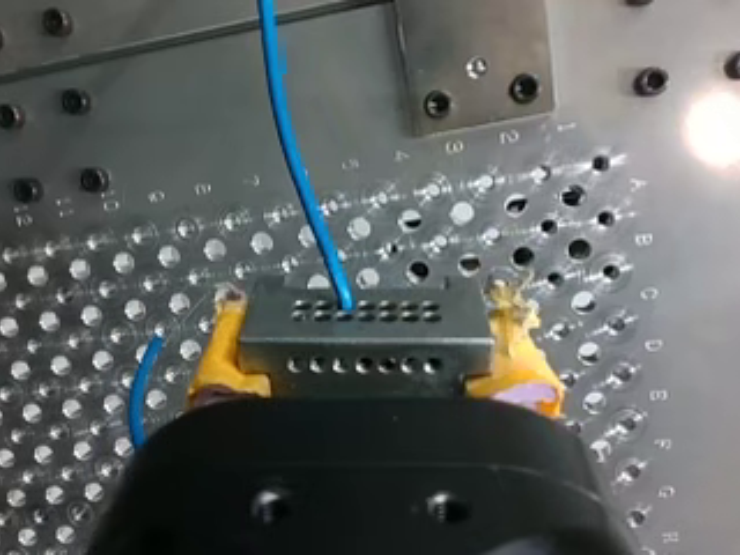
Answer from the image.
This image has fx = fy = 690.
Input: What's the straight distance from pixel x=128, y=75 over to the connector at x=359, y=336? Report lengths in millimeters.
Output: 209 mm
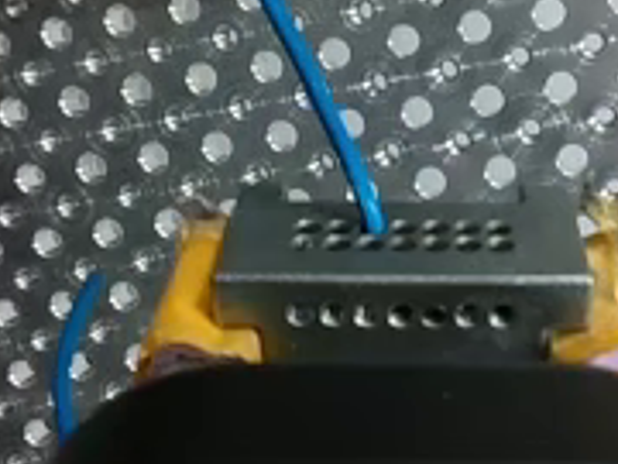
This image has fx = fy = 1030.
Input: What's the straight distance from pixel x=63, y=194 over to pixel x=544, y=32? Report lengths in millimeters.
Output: 152 mm
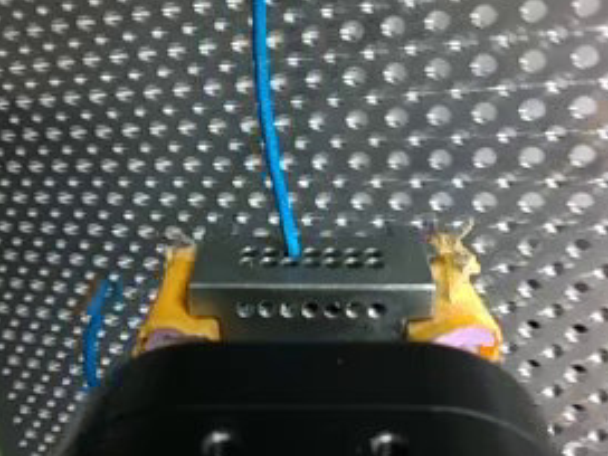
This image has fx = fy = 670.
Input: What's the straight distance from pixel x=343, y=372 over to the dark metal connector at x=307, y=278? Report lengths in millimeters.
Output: 33 mm
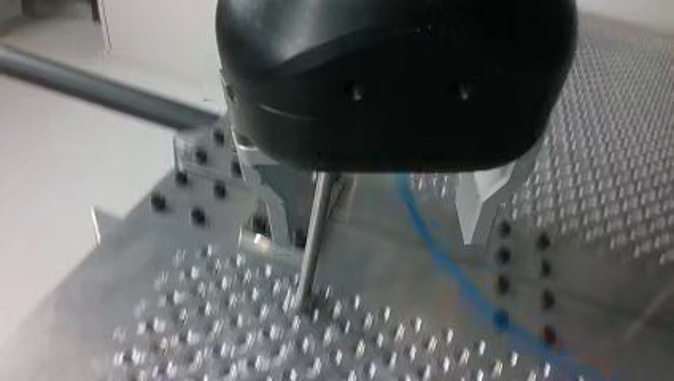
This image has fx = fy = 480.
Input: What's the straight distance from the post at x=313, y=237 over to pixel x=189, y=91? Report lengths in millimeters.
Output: 1617 mm
